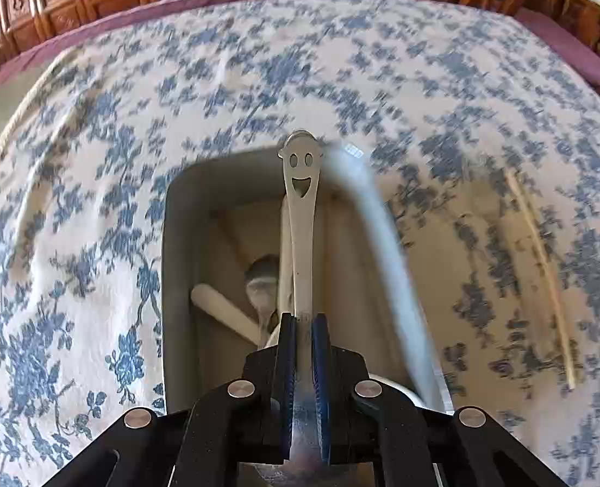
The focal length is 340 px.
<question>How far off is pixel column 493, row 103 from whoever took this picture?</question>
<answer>321 millimeters</answer>
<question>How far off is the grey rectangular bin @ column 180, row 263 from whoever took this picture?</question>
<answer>186 millimeters</answer>
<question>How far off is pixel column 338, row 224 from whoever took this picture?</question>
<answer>233 millimeters</answer>
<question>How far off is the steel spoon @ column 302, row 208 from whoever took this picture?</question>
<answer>121 millimeters</answer>
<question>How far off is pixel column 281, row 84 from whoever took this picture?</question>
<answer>329 millimeters</answer>
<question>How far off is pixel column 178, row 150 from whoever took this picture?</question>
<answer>281 millimeters</answer>
